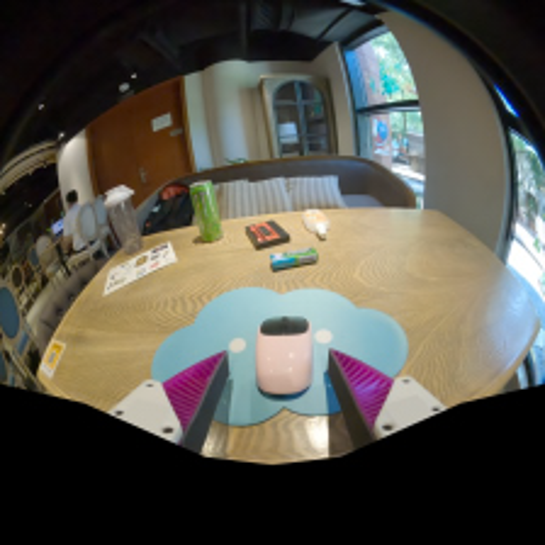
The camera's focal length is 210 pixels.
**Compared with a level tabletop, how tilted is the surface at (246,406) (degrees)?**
0 degrees.

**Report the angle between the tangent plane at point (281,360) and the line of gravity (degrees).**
85 degrees.

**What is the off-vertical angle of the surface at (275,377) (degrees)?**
56 degrees.

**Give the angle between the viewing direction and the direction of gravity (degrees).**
56 degrees.

